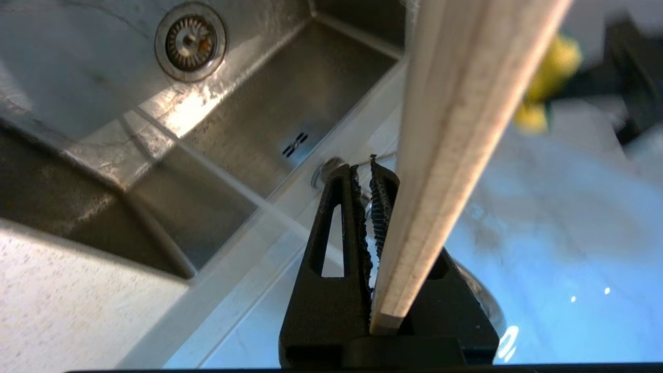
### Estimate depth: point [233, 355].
51.7 centimeters

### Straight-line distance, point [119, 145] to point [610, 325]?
77.2 centimeters

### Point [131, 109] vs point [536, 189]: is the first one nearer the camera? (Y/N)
Y

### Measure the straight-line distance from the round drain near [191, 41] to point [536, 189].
63.6 centimeters

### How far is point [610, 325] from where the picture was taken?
49.8 centimeters

